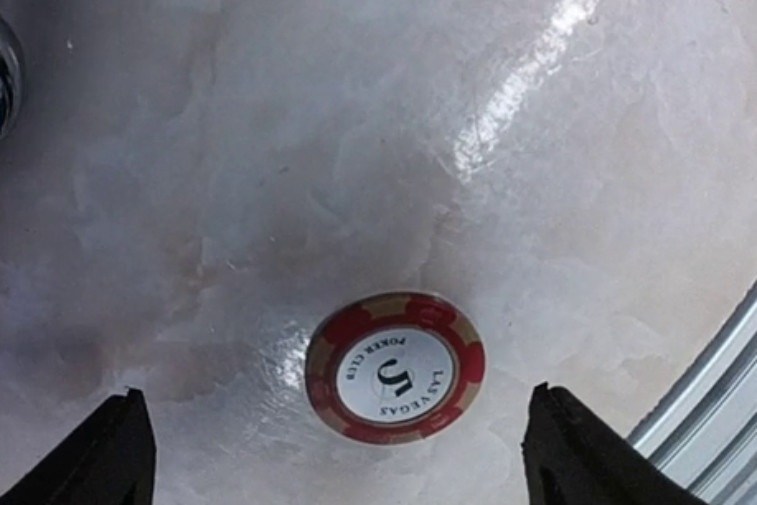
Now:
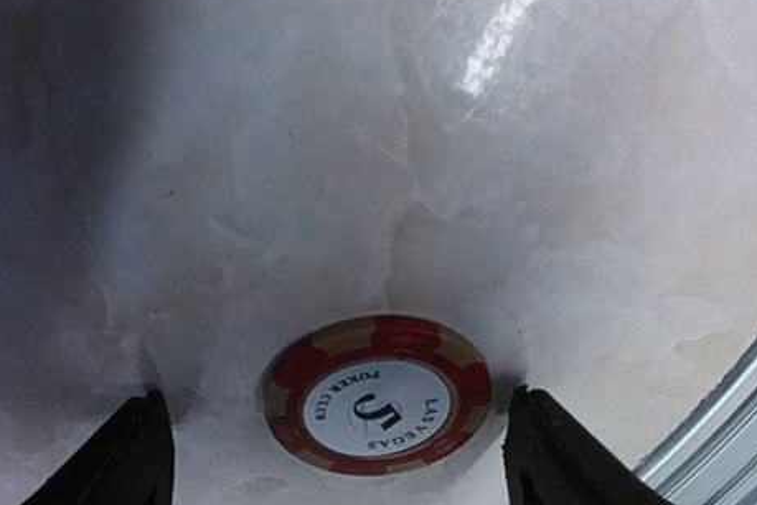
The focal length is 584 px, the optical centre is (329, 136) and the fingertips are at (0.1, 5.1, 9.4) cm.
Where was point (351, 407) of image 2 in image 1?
[377, 370]
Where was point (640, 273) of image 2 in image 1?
[600, 290]
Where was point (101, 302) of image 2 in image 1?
[197, 253]
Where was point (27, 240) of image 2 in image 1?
[150, 191]
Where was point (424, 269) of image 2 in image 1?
[451, 259]
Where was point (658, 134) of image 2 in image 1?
[621, 183]
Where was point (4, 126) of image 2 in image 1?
[164, 95]
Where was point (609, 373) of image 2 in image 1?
[571, 375]
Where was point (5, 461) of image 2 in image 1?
[34, 407]
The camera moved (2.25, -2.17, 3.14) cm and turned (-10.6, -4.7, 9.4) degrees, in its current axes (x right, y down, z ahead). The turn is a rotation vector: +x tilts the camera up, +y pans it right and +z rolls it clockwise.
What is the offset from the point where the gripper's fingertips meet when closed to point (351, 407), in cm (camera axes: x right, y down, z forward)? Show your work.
In image 1: (377, 370)
Lens distortion: noticeable, but triangulation still works here
Corrected for the turn = (377, 370) rotated by (10.6, 4.7, -9.4) degrees = (449, 240)
Shift in y = 240 − 407 = -167 px
Pixels from centre = 240 − 136 = 104 px
Depth = (focal length × move down − pixels from centre × move ahead) ÷ shift = (584 × (-2.17) − 104 × 3.14) ÷ (-167) = (-1267.28 − 326.56) ÷ (-167) = -1593.84 ÷ (-167) = 9.5 cm
Right of the camera ≈ 0.4 cm
Down from the camera ≈ 4.8 cm
From the fingertips = (right, down, depth) − fingertips = (0.4, 4.8, 9.5) − (0.1, 5.1, 9.4) = (0.3, -0.3, 0.1) cm
Between the fingers? yes
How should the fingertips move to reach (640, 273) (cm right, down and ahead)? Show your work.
In image 1: (600, 290)
Lens distortion: noticeable, but triangulation still works here
Corrected for the turn = (600, 290) rotated by (10.6, 4.7, -9.4) degrees = (666, 133)
Shift in y = 133 − 273 = -140 px
Pixels from centre = 133 − 136 = -3 px
Depth = (focal length × move down − pixels from centre × move ahead) ÷ shift = (584 × (-2.17) − (-3) × 3.14) ÷ (-140) = (-1267.28 − (-9.42)) ÷ (-140) = -1257.86 ÷ (-140) = 9.0 cm
Right of the camera ≈ 5.4 cm
Down from the camera ≈ 2.4 cm
From the fingertips = (right, down, depth) − fingertips = (5.4, 2.4, 9.0) − (0.1, 5.1, 9.4) = (5.3, -2.7, -0.4) cm
Between the fingers? no
